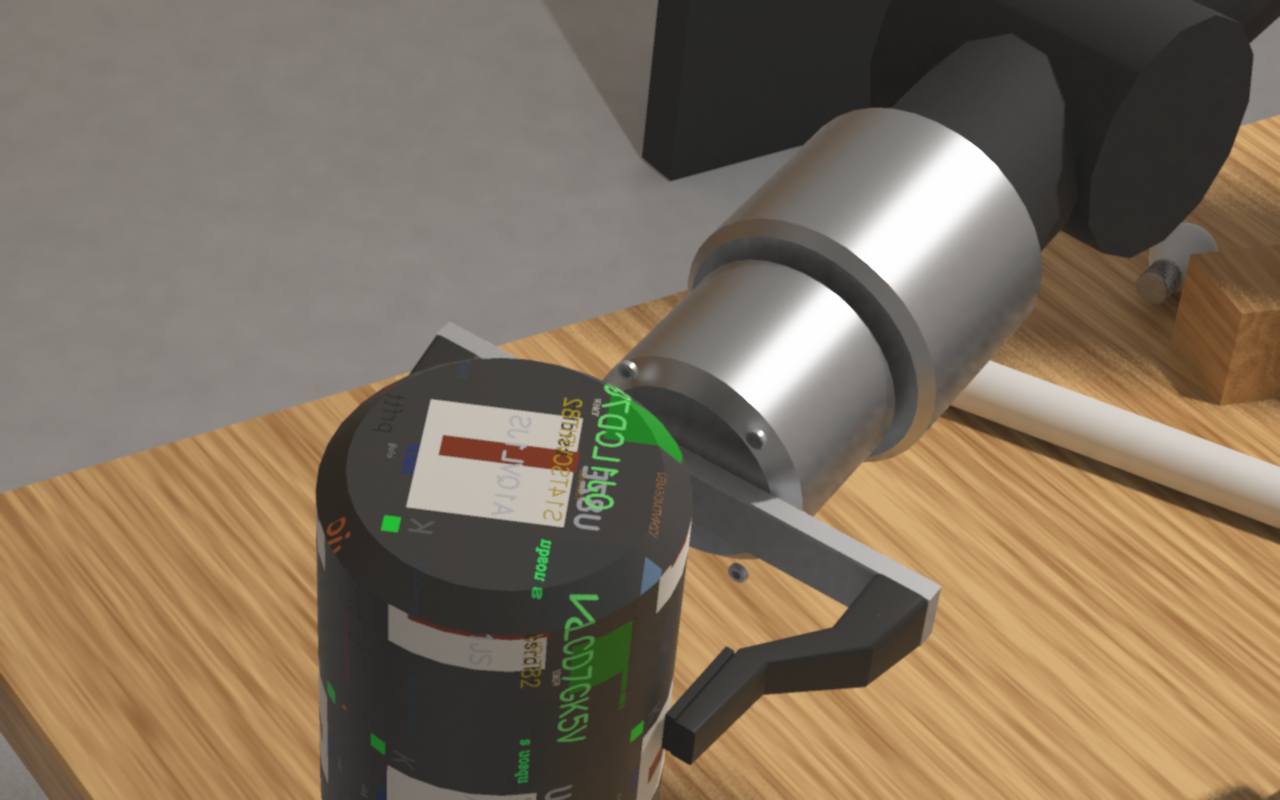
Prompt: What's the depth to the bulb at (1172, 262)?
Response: around 143.6 centimeters

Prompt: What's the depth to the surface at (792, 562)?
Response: around 66.4 centimeters

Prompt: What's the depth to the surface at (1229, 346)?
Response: around 136.8 centimeters

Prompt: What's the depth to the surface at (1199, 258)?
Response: around 139.0 centimeters

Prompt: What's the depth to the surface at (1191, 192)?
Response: around 78.6 centimeters

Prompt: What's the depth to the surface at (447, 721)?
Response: around 58.9 centimeters

